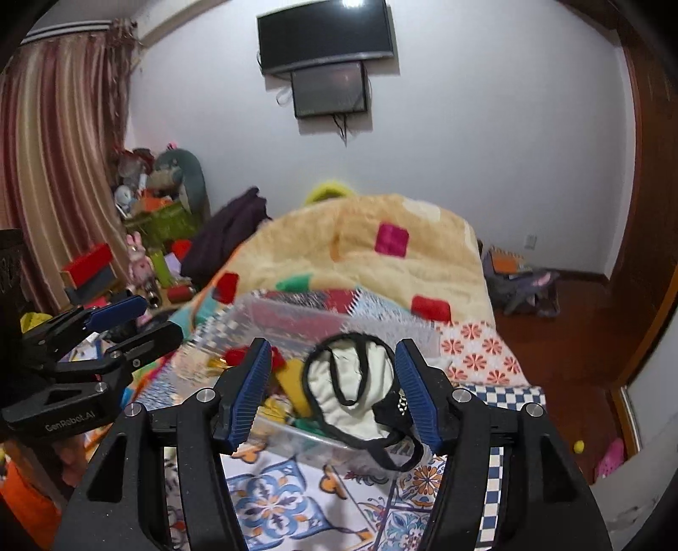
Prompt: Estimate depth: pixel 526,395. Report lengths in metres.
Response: Around 0.253 metres.

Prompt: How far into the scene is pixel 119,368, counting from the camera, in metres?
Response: It's roughly 0.095 metres from the lens.

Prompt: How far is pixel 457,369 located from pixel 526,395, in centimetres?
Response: roughly 13.1 centimetres

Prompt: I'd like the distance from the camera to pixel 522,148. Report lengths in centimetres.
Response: Around 104.1 centimetres.

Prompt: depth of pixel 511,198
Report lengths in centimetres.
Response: Maybe 121.7 centimetres.

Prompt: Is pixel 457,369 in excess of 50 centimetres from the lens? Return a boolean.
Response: False

